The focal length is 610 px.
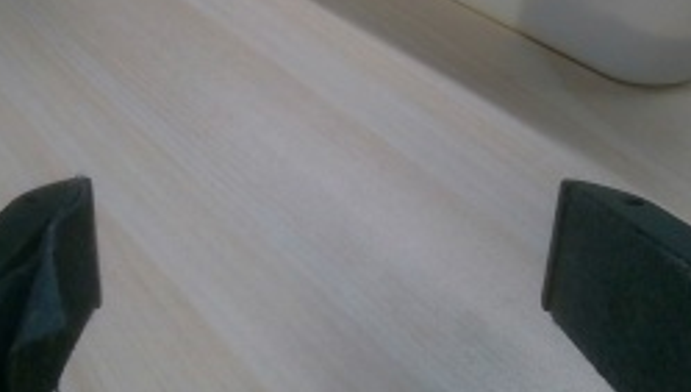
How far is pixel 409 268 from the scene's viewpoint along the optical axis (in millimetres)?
183

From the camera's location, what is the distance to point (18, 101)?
22.6 cm

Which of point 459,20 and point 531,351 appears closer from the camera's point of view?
point 531,351

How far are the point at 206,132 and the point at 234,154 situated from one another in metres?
0.015

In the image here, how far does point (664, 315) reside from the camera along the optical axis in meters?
0.080

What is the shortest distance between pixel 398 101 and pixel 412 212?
0.140 feet

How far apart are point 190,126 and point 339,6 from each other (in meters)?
0.075

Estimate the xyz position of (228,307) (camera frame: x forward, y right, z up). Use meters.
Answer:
(0.181, -0.035, -0.033)

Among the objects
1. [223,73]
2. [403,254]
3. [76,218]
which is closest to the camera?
[76,218]

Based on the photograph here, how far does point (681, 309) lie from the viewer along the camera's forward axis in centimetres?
7.7

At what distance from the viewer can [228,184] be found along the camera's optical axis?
20.1 centimetres

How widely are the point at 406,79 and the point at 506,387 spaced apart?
0.345ft

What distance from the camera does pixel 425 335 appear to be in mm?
173

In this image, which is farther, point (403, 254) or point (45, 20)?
point (45, 20)

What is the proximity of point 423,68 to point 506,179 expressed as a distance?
0.167ft

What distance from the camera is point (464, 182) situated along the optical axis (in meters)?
0.195

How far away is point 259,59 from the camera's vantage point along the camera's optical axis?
22.5cm

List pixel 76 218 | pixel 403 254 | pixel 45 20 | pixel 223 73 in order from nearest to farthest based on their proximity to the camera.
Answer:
pixel 76 218, pixel 403 254, pixel 223 73, pixel 45 20

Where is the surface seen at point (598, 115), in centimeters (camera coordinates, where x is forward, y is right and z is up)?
(20.2, 7.9, 2.6)

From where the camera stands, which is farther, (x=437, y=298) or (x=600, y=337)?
(x=437, y=298)

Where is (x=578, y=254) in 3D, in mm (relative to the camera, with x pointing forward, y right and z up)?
(96, 34, -9)

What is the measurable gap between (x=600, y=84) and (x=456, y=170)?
0.187 feet

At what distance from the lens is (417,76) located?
0.706 feet
